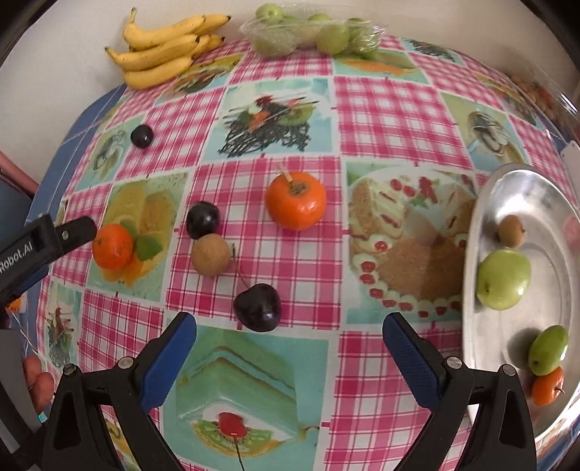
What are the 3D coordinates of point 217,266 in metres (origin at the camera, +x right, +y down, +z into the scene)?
(-0.044, 0.018, 0.133)

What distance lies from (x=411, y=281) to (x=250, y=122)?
0.191m

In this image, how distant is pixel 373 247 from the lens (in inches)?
5.48

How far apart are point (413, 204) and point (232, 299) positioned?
140 millimetres

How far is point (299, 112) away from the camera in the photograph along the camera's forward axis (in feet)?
0.629

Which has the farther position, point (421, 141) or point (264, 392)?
point (421, 141)

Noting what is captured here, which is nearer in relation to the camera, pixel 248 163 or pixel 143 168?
pixel 248 163

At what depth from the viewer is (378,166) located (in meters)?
0.159

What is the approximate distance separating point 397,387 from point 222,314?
0.399 ft

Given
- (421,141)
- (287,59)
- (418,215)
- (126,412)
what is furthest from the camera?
(287,59)

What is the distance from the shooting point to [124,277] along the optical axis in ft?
0.521

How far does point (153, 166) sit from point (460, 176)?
28.6cm

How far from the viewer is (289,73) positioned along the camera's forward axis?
21.9cm

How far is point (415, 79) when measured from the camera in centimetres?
19.6

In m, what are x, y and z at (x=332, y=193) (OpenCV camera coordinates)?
(0.029, -0.029, 0.156)

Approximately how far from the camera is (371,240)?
0.141 m

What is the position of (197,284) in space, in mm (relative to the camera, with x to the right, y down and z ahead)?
(-64, 34, 146)

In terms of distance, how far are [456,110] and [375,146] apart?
0.132 m

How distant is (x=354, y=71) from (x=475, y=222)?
0.215 meters

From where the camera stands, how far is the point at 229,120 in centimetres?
20.3

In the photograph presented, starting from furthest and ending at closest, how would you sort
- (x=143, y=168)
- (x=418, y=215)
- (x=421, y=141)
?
(x=143, y=168) > (x=421, y=141) > (x=418, y=215)

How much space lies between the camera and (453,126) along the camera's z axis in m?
0.167

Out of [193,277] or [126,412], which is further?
[193,277]
